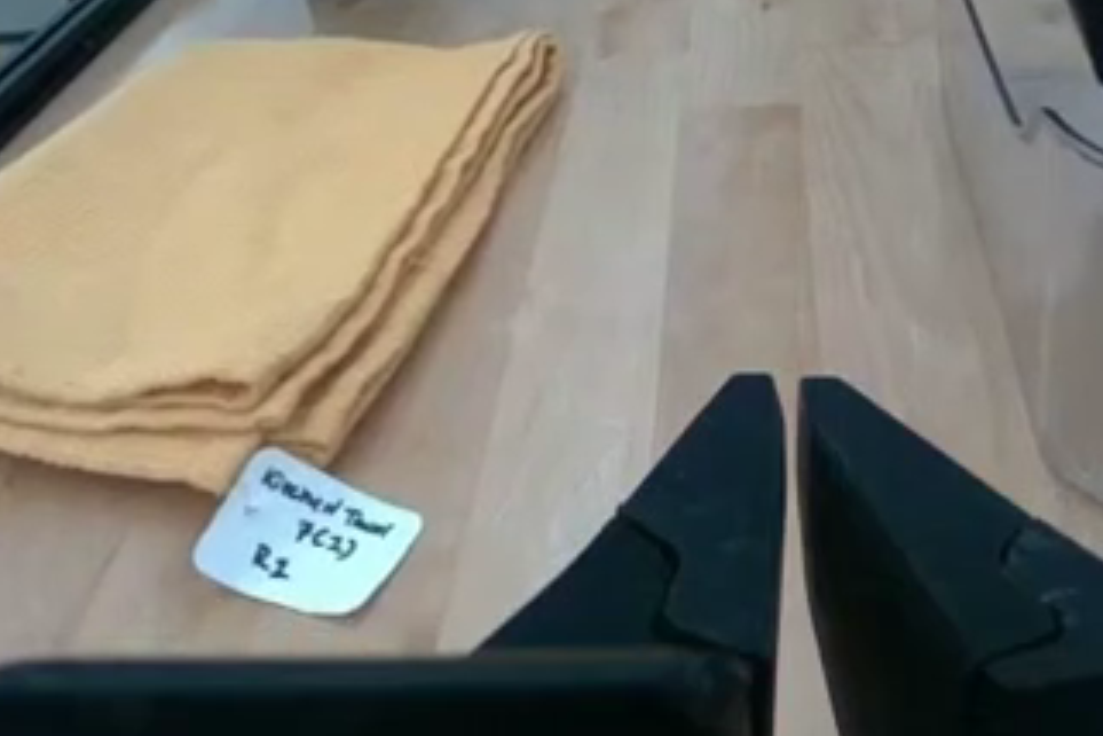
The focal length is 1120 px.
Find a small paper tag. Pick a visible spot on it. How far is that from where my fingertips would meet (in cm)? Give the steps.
Where the fingertips would meet: at (795, 435), depth ≈ 11.0 cm
Small paper tag: at (310, 541), depth ≈ 28.9 cm
Ahead = object depth - fingertip depth = 28.9 - 11.0 = 17.9 cm
Right of the fingertips ≈ -10.9 cm
Down from the fingertips ≈ 5.9 cm
Total distance = √(ahead² + right² + down²) = √(17.9² + (-10.9)² + 5.9²) = 21.8 cm
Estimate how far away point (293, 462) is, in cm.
29.8
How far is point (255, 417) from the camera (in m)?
0.298
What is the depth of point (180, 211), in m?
0.391
